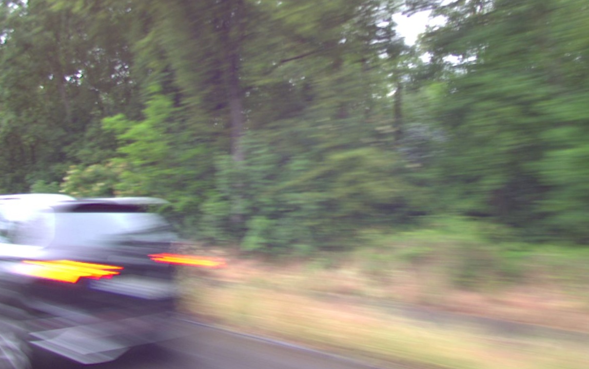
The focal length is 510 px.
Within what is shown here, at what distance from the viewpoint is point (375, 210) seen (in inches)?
543

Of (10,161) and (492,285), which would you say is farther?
(10,161)

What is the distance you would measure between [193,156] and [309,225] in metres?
6.76

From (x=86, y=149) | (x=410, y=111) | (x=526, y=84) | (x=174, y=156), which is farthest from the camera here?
(x=410, y=111)

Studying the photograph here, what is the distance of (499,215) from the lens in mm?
14420

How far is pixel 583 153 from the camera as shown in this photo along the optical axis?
11191 mm

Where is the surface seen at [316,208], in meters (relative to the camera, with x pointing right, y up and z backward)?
(0.60, -0.63, -13.83)

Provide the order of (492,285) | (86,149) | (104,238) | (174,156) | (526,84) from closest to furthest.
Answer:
(104,238) < (492,285) < (526,84) < (174,156) < (86,149)

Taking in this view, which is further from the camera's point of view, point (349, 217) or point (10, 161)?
point (10, 161)

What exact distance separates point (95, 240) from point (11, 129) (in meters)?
27.0

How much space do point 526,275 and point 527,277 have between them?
0.56 feet

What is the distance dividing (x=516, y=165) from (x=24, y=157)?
3541 cm

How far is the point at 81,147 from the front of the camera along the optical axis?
28.4 metres

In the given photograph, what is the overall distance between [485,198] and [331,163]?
449 centimetres

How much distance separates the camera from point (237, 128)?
17.8 metres

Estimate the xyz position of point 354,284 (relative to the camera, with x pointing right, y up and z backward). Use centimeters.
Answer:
(123, -200, -1050)

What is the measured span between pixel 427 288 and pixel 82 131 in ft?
83.0

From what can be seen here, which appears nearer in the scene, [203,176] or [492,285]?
[492,285]

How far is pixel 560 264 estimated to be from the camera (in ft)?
32.5

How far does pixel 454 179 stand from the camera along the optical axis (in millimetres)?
14968

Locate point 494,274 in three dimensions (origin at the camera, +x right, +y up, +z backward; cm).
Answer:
(391, -169, -997)

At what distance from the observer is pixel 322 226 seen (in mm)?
13744

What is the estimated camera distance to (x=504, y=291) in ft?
32.0
